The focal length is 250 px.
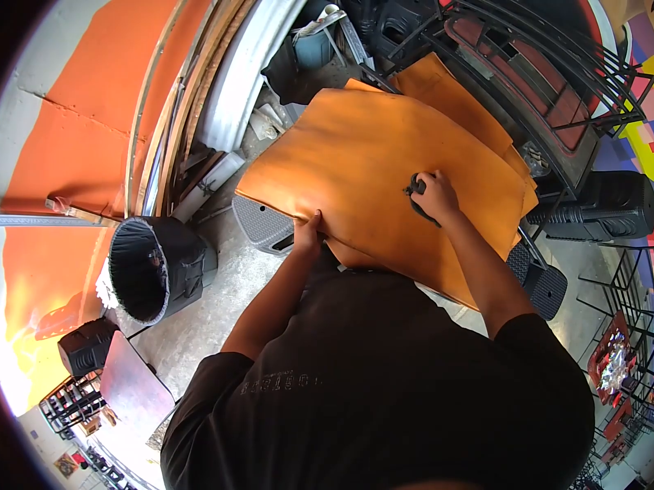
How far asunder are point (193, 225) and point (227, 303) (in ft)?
1.97

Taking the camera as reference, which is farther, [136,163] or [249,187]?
[136,163]

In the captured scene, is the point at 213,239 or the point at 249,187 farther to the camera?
the point at 213,239

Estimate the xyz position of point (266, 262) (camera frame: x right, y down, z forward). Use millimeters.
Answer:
(-400, 112, 1620)

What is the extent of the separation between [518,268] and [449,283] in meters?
0.32

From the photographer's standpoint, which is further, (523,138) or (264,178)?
(523,138)

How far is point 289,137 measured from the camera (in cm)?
72.8

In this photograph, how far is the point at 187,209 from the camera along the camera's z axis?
151.9 centimetres

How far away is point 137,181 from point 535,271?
2410 millimetres

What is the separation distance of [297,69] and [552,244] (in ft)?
7.64

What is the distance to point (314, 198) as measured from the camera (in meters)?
0.67

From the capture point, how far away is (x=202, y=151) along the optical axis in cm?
157.5

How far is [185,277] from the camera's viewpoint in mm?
1140

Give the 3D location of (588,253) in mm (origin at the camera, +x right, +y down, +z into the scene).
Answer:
(2322, 86, 1327)

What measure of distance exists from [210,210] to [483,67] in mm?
2304

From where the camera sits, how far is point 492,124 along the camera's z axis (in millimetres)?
957

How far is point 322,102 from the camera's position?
754 mm

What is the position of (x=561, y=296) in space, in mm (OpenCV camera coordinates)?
(1200, 278, 865)

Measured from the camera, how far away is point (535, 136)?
84.3 cm

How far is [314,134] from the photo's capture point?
69.6 centimetres

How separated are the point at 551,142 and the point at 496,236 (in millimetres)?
833
